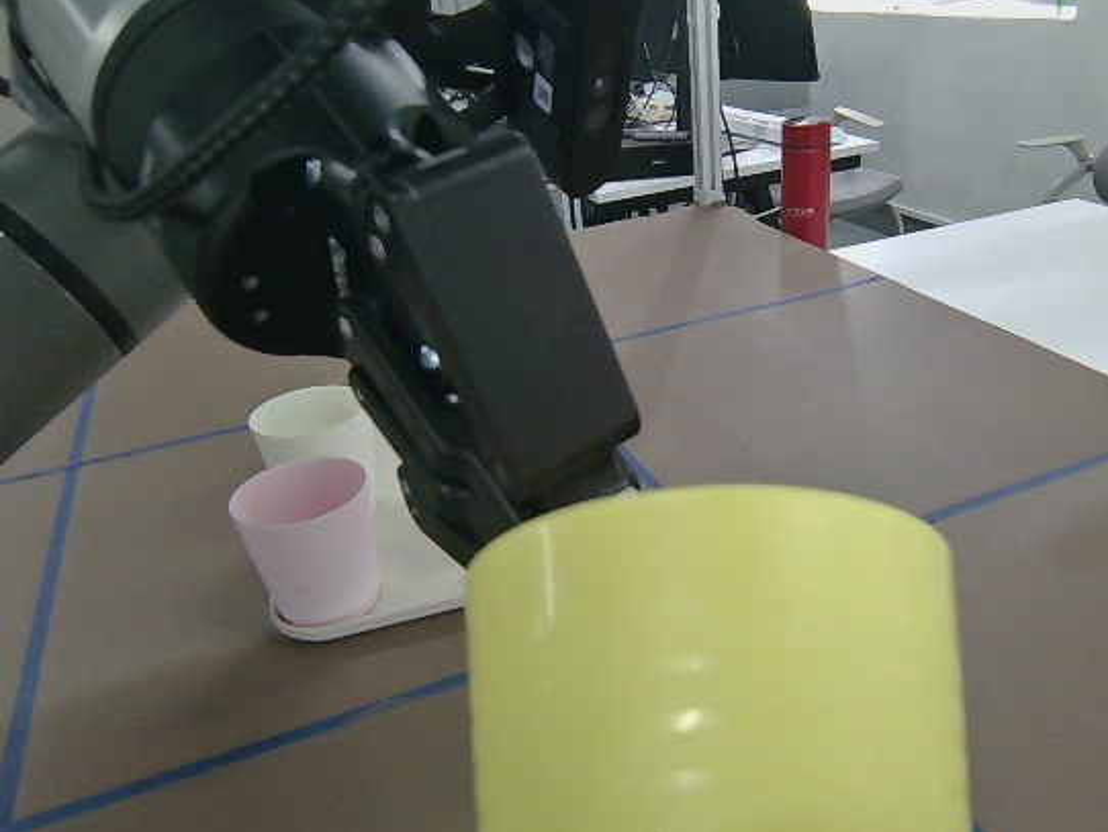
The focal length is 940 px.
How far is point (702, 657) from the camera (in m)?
0.115
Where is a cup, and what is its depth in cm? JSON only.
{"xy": [716, 704], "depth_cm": 11.4}
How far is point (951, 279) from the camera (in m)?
1.329
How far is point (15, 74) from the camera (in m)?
0.230
